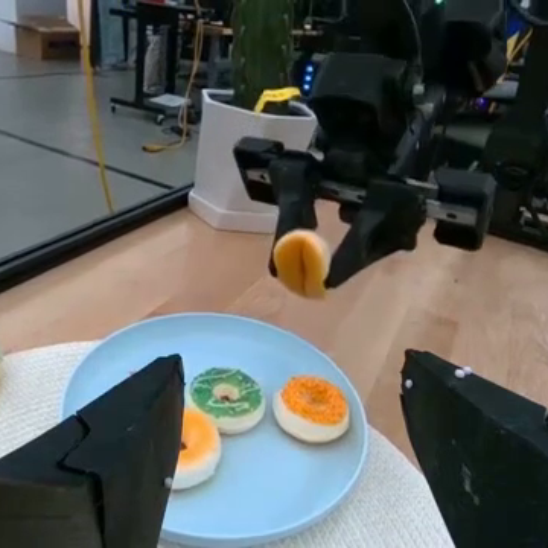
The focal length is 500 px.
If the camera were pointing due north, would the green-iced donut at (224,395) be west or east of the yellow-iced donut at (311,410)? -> west
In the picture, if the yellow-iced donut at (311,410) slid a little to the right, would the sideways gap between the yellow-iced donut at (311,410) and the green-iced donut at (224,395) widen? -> yes
